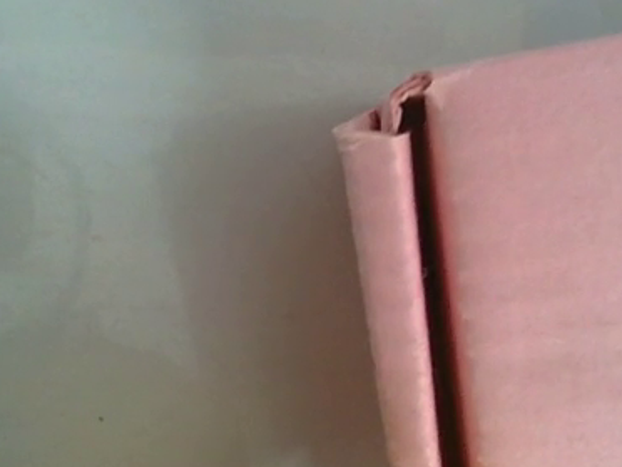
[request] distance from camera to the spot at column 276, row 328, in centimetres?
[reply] 9.9
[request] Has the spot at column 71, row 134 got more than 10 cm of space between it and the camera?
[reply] No
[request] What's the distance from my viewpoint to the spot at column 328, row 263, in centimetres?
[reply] 10.3
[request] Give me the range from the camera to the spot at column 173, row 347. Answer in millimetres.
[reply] 90
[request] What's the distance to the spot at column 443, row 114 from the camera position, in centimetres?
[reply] 7.3
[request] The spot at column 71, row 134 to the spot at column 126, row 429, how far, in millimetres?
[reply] 40
